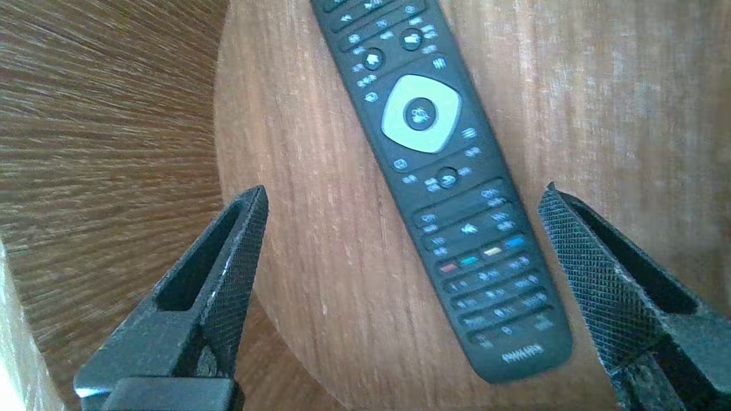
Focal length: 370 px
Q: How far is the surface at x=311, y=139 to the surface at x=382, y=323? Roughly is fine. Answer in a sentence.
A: The distance of the surface at x=311, y=139 from the surface at x=382, y=323 is about 10cm.
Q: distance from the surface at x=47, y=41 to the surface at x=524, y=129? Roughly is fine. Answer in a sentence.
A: The Euclidean distance from the surface at x=47, y=41 to the surface at x=524, y=129 measures 17cm.
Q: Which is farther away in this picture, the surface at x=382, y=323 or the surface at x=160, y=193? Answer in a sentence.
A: Depth comparison of the surface at x=382, y=323 and the surface at x=160, y=193: the farther is the surface at x=382, y=323.
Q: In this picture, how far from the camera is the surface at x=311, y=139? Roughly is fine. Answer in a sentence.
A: Seen from the camera, the surface at x=311, y=139 lies at a depth of 19cm.
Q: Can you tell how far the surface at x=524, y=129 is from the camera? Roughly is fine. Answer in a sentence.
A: In this image, the depth of the surface at x=524, y=129 is roughly 16cm.
